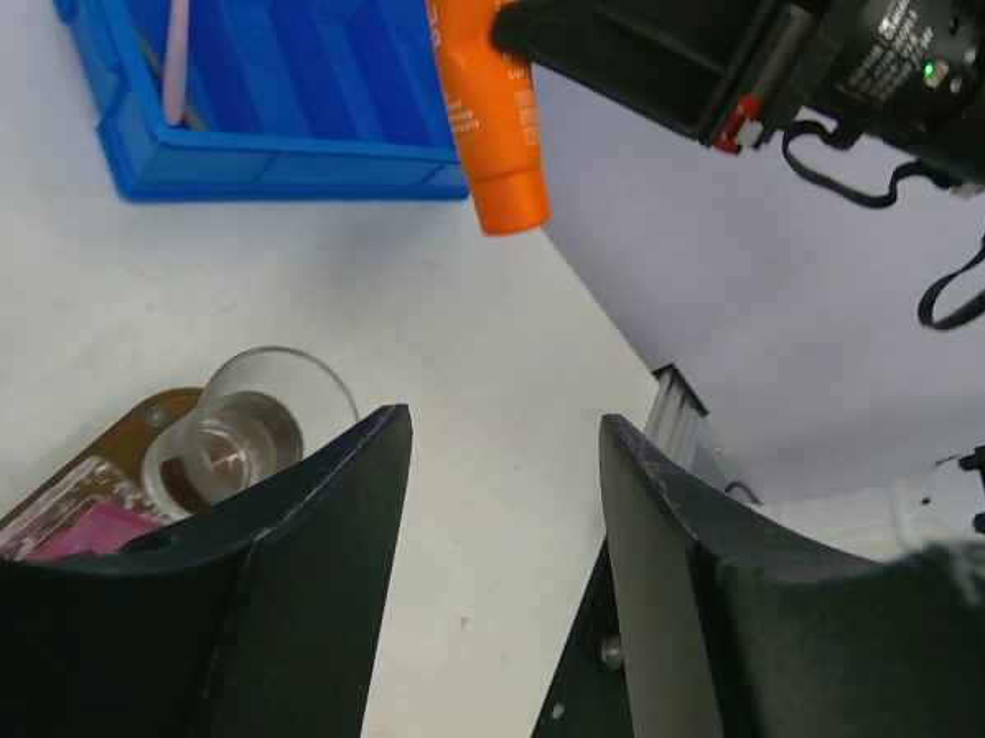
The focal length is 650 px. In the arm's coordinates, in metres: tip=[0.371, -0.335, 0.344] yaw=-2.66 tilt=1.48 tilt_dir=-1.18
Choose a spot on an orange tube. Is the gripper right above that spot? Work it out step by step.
Orange tube: pixel (488, 88)
Going straight down, the gripper lands at: (99, 604)
Offset right in the image ~ -0.002 m
Offset up in the image ~ 0.132 m
Image right, in the arm's axes = (cos(yaw), sin(yaw)) = (cos(-2.66), sin(-2.66)) = (-0.886, -0.463)
Image up, in the arm's axes = (-sin(yaw), cos(yaw)) = (0.463, -0.886)
Move = offset right * image right + offset up * image up = -0.002 * (-0.886, -0.463) + 0.132 * (0.463, -0.886) = (0.063, -0.116) m
Target = tip + move = (0.371, -0.335) + (0.063, -0.116) = (0.434, -0.451) m
Length of the move = sqrt(0.063**2 + (-0.116)**2) = 0.132 m
Lined up (within 0.02 m)? 0.132 >= 0.02, so no
